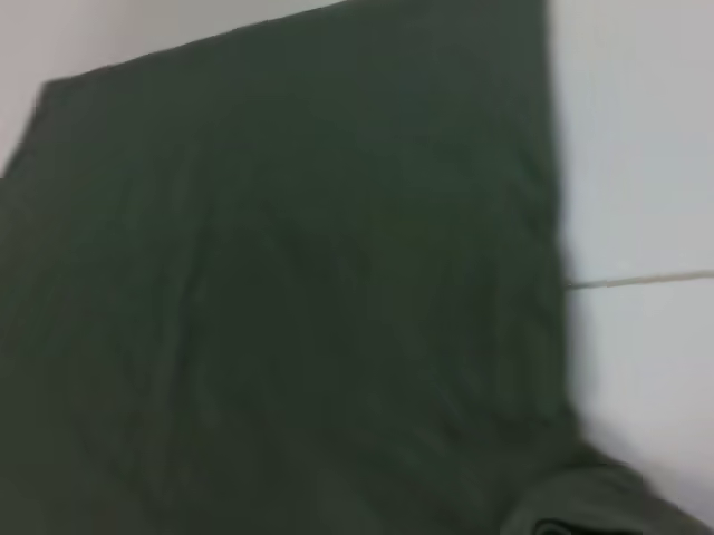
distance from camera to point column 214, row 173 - 54 cm
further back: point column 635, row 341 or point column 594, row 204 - Point column 594, row 204
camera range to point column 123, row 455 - 41 cm
